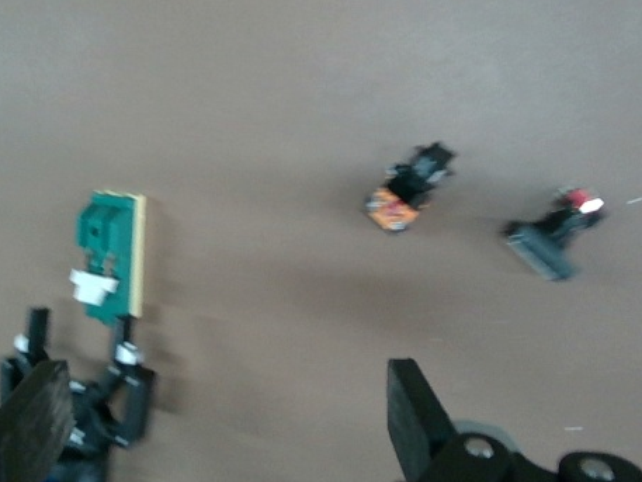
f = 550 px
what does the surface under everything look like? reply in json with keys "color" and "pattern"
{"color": "greyish beige", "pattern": "plain"}

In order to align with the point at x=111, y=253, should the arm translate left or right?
Left, judging by the image.

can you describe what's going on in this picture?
it's a blurry view of a few small objects spread out on a plain surface, with black gripper parts showing along the bottom. on the left is a green piece with a pale edge and a white patch, and further right are two small dark items, one with an orange end and one with a bit of red.

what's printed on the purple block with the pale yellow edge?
that block is green, not purple

